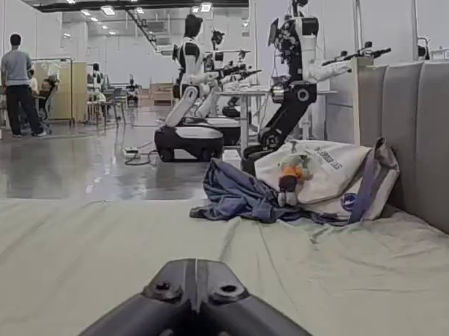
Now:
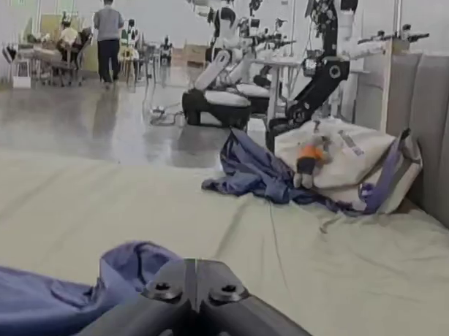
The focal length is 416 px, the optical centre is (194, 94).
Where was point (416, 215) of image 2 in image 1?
[399, 217]
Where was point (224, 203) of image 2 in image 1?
[215, 227]
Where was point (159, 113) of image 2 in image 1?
[133, 154]
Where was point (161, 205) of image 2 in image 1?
[153, 236]
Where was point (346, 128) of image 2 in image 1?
[322, 145]
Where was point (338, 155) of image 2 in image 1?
[318, 171]
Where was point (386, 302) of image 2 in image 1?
[383, 296]
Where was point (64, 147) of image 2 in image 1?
[42, 196]
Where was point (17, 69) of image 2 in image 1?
out of view
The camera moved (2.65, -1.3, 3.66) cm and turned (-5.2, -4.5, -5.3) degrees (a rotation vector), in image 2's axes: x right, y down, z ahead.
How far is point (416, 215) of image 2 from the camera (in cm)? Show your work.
In image 1: (399, 217)
Lens distortion: too large to triangulate
Depth by eye: about 77.0 cm
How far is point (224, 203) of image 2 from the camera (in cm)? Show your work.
In image 1: (215, 227)
Lens distortion: too large to triangulate
Depth by eye: about 86.1 cm
